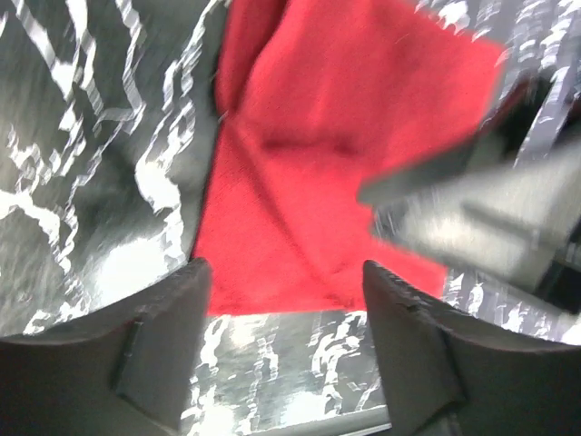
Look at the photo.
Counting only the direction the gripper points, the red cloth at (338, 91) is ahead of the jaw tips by 6 inches.
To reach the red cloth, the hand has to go right.
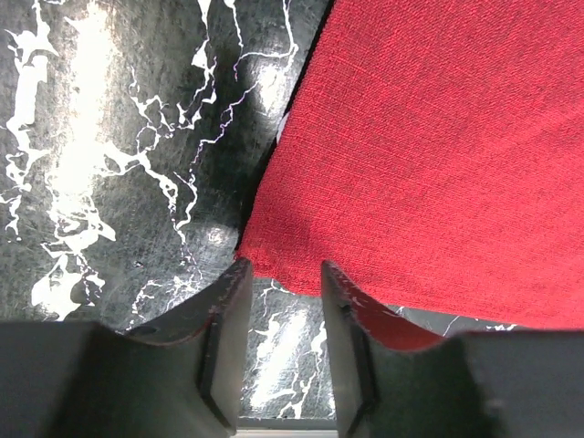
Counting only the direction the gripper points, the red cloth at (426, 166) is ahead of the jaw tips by 2 inches.
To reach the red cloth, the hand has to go right.
